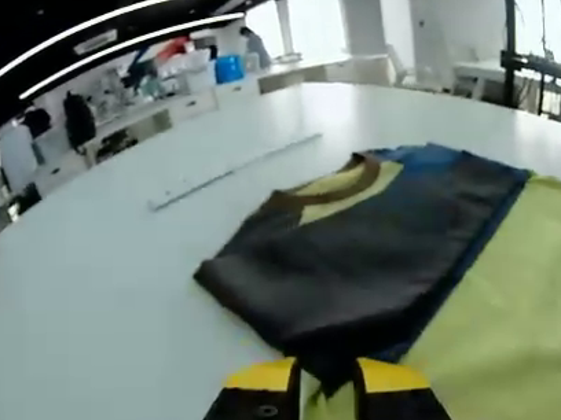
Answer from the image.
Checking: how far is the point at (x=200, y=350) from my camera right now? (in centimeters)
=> Estimated at 16.9 centimeters.
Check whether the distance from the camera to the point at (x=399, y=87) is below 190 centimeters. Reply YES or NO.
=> NO
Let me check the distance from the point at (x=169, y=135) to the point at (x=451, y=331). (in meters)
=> About 0.833 meters, straight-line.
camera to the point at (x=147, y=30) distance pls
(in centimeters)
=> About 499.0 centimeters.
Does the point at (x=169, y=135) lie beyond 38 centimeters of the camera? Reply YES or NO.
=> YES
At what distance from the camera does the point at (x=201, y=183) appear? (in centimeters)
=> Depth: 40.4 centimeters.
